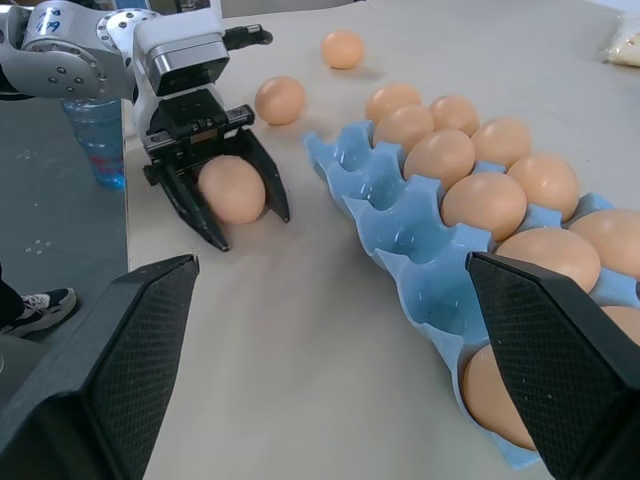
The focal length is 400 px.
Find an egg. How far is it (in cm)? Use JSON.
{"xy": [487, 200], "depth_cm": 20.6}
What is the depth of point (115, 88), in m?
0.29
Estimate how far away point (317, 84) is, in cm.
42.6
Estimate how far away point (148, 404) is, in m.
0.07
